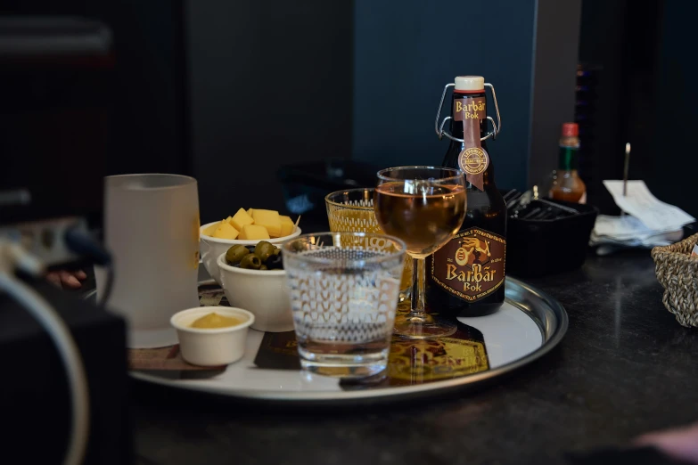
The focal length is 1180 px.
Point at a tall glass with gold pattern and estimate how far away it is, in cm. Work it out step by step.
Location: (360, 221)
Edges: (336, 191), (411, 286)
Size in pixels = sqrt((411 - 336)**2 + (286 - 191)**2) = 121 px
Real size ~ 11.1 cm
Depth = focal length * real size / size in pixels = 1180 * 11.1 / 121 = 108.2 cm
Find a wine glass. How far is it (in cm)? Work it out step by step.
Location: (420, 229)
Edges: (420, 167), (422, 338)
Size in pixels = sqrt((422 - 420)**2 + (338 - 167)**2) = 171 px
Real size ~ 14.6 cm
Depth = focal length * real size / size in pixels = 1180 * 14.6 / 171 = 100.7 cm
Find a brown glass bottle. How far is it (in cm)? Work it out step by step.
Location: (481, 224)
Edges: (469, 315), (474, 77)
Size in pixels = sqrt((474 - 469)**2 + (315 - 77)**2) = 238 px
Real size ~ 21.7 cm
Depth = focal length * real size / size in pixels = 1180 * 21.7 / 238 = 107.6 cm
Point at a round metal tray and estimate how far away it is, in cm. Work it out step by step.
Location: (326, 387)
Edges: (134, 377), (565, 327)
Size in pixels = sqrt((565 - 134)**2 + (377 - 327)**2) = 434 px
Real size ~ 33.8 cm
Depth = focal length * real size / size in pixels = 1180 * 33.8 / 434 = 91.9 cm
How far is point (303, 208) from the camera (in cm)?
161.9
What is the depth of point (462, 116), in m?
1.071
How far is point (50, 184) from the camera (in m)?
0.777
